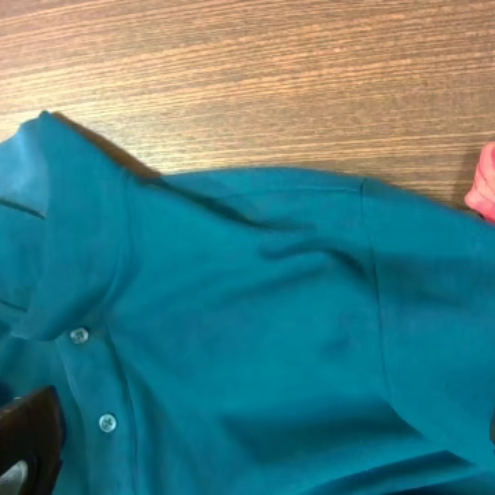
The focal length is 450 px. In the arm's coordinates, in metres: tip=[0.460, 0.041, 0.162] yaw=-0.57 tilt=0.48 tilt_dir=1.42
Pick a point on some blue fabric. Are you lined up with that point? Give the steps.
Blue fabric: pixel (316, 315)
Spot straight below the gripper: (346, 312)
Error right in the picture: about -0.017 m
Error up in the picture: about -0.003 m
Picture right, in the arm's axes = (cos(yaw), sin(yaw)) = (cos(-0.57), sin(-0.57)) = (0.842, -0.540)
Picture up, in the arm's axes = (-sin(yaw), cos(yaw)) = (0.540, 0.842)
Move = error right * picture right + error up * picture up = -0.017 * (0.842, -0.540) + (-0.003) * (0.540, 0.842) = (-0.016, 0.007) m
New position = tip + move = (0.460, 0.041) + (-0.016, 0.007) = (0.444, 0.048) m
Distance to move = sqrt((-0.016)^2 + 0.007^2) = 0.017 m
Lined up (within 0.02 m)? 0.017 < 0.02, so yes
